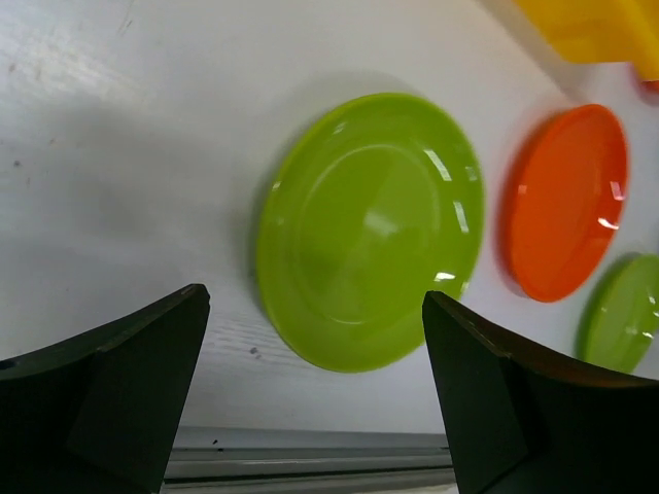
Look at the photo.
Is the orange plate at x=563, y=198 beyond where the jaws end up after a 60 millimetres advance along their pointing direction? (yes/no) yes
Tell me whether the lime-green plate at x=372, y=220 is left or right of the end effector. right
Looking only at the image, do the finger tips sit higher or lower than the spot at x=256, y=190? lower
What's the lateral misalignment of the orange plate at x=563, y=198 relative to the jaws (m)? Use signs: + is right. 0.186
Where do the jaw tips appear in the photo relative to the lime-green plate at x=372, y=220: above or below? below
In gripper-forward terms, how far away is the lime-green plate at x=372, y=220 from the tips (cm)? 7.0
